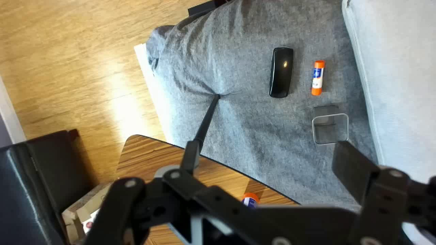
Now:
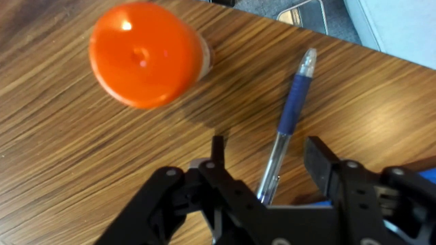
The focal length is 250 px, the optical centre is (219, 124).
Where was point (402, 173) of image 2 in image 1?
on the gripper
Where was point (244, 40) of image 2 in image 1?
[274, 199]
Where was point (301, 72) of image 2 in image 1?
hidden
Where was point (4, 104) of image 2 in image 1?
hidden
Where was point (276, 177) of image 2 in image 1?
out of view
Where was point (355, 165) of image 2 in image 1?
on the gripper
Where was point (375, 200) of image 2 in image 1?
on the gripper
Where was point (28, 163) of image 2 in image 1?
hidden
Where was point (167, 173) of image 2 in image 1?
on the gripper
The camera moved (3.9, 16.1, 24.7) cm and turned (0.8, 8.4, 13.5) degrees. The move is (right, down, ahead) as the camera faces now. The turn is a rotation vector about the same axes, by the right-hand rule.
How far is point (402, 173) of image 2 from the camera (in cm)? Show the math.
Match in image 1: it moves with the camera, so can't triangulate
Depth by eye ≈ 11.4 cm
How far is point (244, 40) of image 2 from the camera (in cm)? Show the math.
Match in image 1: (274, 199)
Lens distortion: small
Without the rotation = (274, 199) rotated by (-0.8, -8.4, -13.5) degrees = (253, 190)
Disparity in y = 190 − 40 = 150 px
Pixels from centre = 190 − 124 = 66 px
Depth = (focal length × move down − pixels from centre × move ahead) / disparity = (250 × 16.1 − 66 × 24.7) / 150 = (4025 − 1630.2) / 150 = 2394.8 / 150 = 16.0 cm
